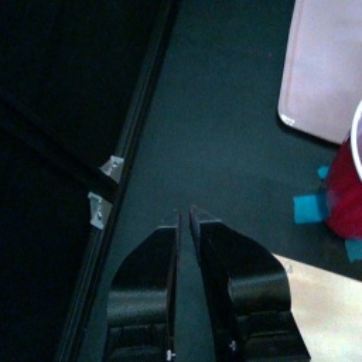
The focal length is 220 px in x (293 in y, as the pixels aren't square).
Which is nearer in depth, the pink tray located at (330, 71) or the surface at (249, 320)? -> Pretty sure it's the surface at (249, 320).
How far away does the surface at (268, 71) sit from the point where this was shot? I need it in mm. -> That's 310 mm.
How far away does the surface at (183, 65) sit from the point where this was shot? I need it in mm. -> 341 mm from the camera.
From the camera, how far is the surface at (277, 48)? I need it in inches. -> Depth: 12.5 in.
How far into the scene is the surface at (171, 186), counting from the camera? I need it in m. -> I'd say 0.298 m.
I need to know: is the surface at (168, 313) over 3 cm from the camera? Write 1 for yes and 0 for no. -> 1
